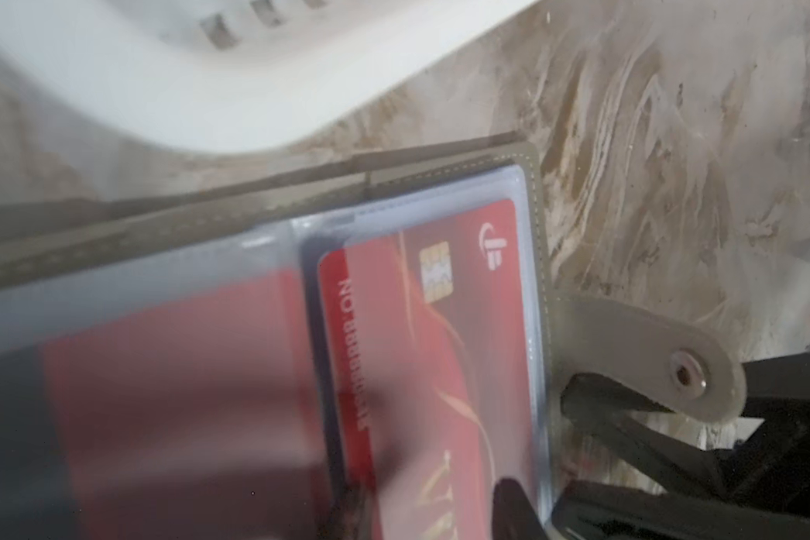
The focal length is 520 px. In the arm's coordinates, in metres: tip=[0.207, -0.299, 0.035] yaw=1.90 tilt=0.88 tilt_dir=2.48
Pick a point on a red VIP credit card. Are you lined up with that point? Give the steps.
Red VIP credit card: pixel (437, 374)
Going straight down, the gripper lands at: (379, 478)
Gap right in the picture ≈ 0.016 m
Gap up in the picture ≈ 0.017 m
Picture right, in the arm's axes = (cos(yaw), sin(yaw)) = (cos(1.90), sin(1.90)) = (-0.323, 0.946)
Picture up, in the arm's axes = (-sin(yaw), cos(yaw)) = (-0.946, -0.323)
Move = gap right · picture right + gap up · picture up = 0.016 · (-0.323, 0.946) + 0.017 · (-0.946, -0.323) = (-0.021, 0.010) m
Goal = tip + move = (0.207, -0.299) + (-0.021, 0.010) = (0.186, -0.289) m
Distance to move = √((-0.021)² + 0.010²) = 0.023 m
Lined up (within 0.02 m)? 0.023 ≥ 0.02, so no
